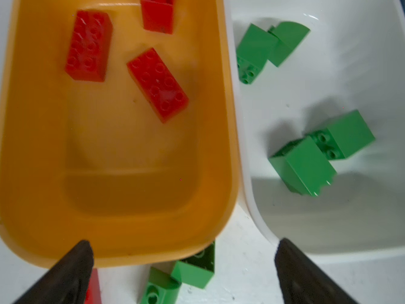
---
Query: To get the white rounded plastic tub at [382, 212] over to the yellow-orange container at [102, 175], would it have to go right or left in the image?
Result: left
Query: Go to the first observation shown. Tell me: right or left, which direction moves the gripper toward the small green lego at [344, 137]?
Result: right
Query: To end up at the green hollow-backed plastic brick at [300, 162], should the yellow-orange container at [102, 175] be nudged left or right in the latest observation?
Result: right
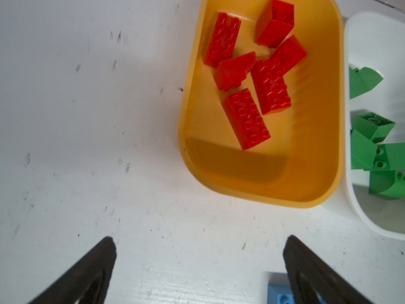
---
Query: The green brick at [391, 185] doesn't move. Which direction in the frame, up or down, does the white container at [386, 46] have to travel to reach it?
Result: down
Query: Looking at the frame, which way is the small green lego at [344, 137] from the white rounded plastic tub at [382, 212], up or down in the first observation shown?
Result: up
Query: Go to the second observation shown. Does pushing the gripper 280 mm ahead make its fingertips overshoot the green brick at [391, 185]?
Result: yes
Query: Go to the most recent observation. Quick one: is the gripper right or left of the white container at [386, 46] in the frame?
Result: left
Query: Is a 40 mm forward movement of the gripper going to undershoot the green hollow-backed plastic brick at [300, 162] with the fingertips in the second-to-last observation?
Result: yes
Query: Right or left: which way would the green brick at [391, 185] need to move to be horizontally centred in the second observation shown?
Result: left
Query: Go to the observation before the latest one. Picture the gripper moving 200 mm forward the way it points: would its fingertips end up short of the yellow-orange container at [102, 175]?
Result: no
